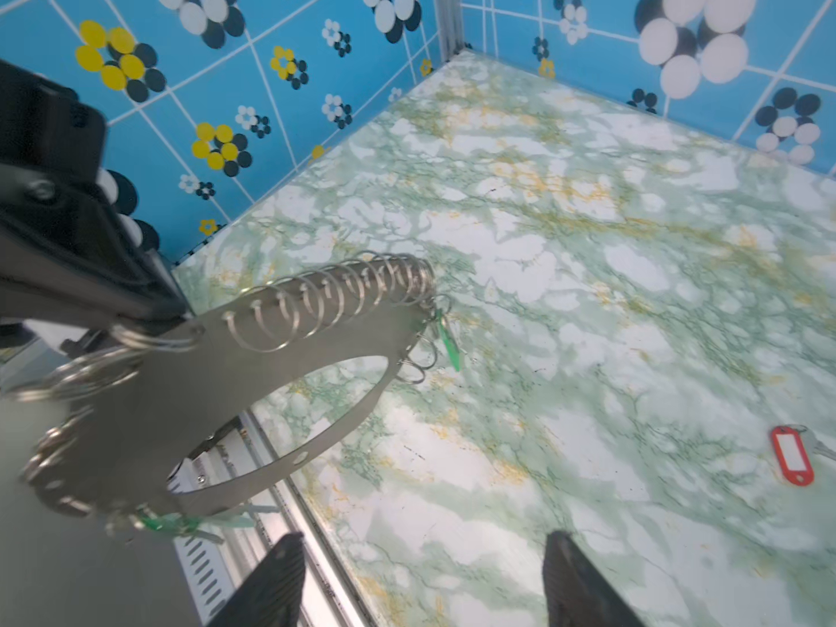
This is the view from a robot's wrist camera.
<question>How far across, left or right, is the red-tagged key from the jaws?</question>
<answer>0.332 m to the right</answer>
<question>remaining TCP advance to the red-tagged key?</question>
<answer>0.193 m</answer>
